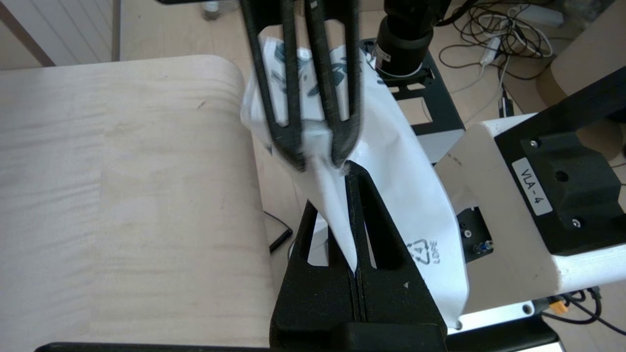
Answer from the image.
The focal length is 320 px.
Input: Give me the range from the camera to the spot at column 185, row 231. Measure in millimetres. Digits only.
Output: 265
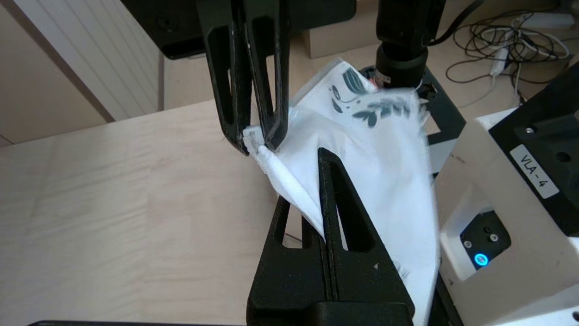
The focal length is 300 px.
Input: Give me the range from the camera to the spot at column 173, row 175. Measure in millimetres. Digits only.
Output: 339
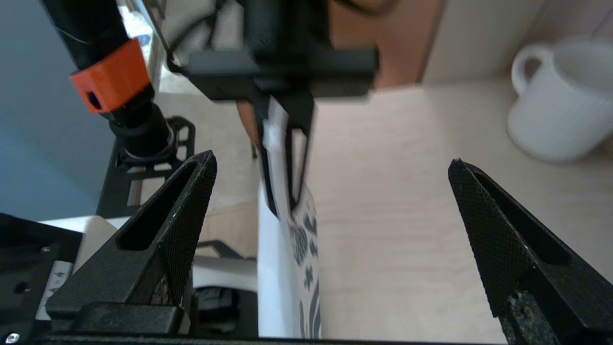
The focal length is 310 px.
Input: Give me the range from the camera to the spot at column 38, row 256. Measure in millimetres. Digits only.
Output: 230
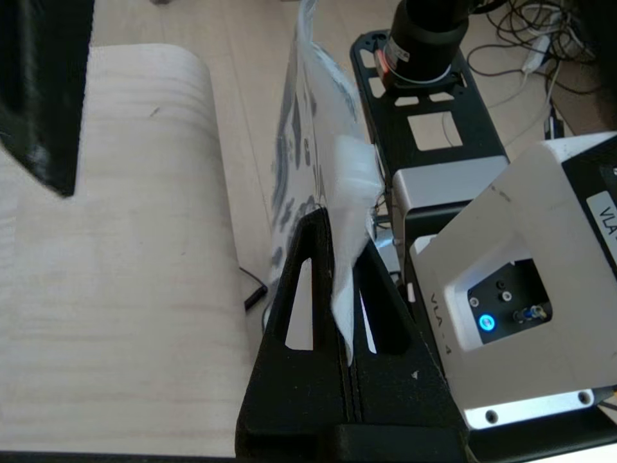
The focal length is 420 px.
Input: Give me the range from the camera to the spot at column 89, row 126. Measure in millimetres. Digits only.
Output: 292
